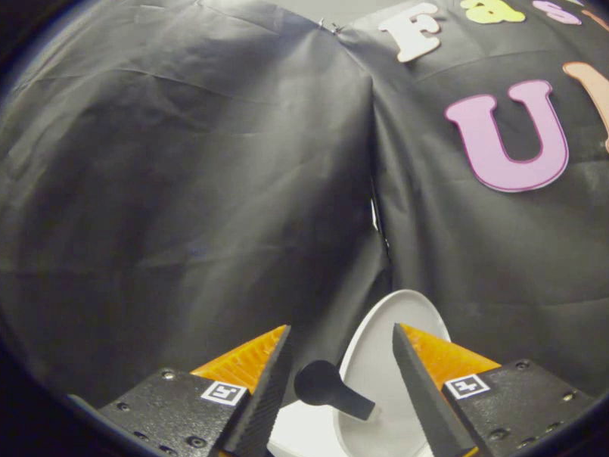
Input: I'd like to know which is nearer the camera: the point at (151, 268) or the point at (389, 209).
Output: the point at (151, 268)
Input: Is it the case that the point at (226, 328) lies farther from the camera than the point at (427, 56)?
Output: no
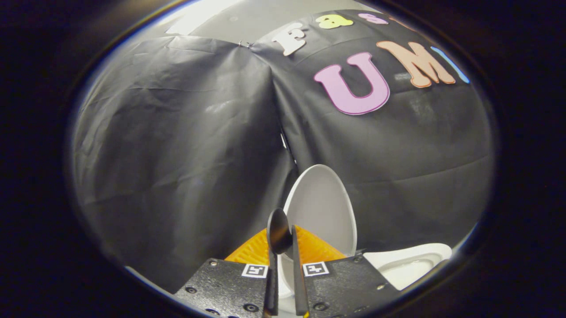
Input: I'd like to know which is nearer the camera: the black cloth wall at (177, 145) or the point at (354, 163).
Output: the black cloth wall at (177, 145)
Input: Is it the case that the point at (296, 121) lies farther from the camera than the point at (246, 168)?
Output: yes
